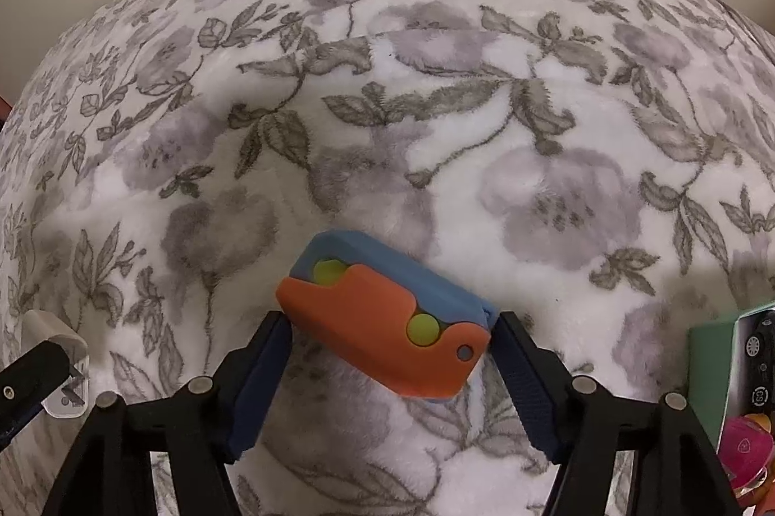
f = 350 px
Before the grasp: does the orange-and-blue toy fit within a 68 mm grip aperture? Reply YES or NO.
YES
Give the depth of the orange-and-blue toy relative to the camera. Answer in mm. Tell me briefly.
Estimated at 105 mm.
